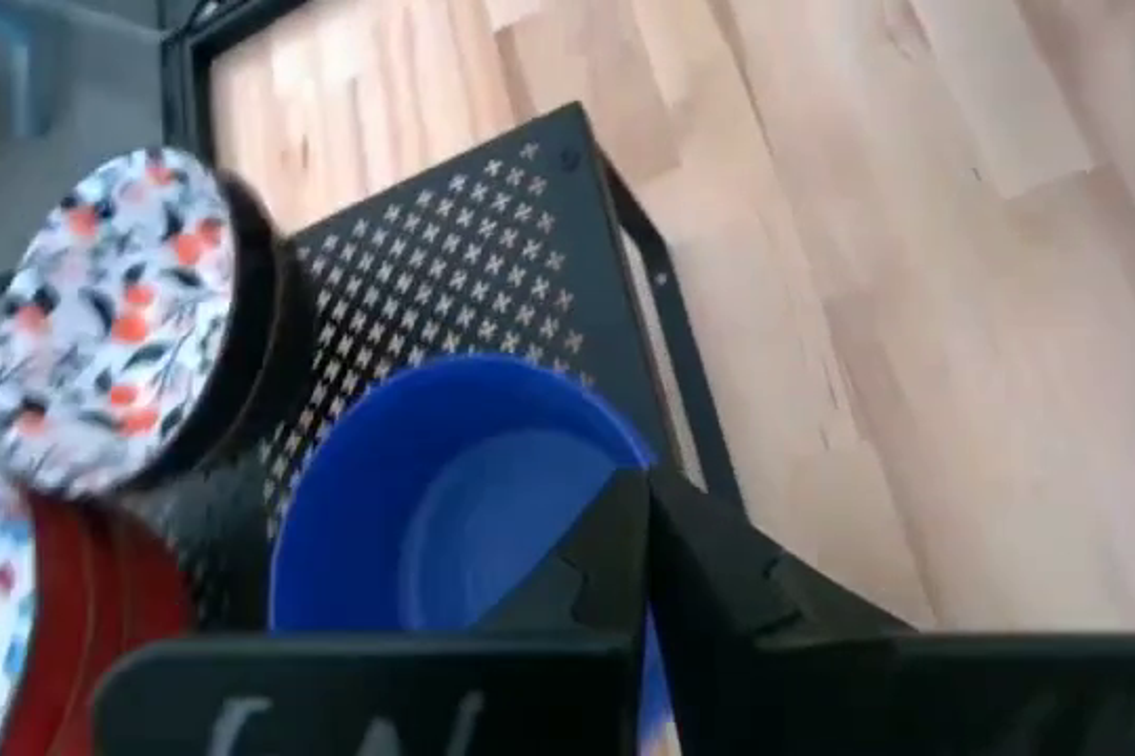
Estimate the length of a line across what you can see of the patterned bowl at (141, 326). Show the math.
True size ≈ 12.3 cm
Edge pixels: (74, 497), (202, 164)
Apparent size = sqrt((202 - 74)^2 + (497 - 164)^2) = 357 px
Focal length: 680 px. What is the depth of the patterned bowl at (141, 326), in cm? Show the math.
Distance from the camera = focal length * true size / apparent size = 680 * 12.3 / 357 = 23.4 cm
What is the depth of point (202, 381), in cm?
22.1
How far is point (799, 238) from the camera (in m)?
0.352
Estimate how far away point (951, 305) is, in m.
0.320
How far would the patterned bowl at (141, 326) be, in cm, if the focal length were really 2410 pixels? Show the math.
Distance from the camera = focal length * true size / apparent size = 2410 * 12.3 / 357 = 83.0 cm
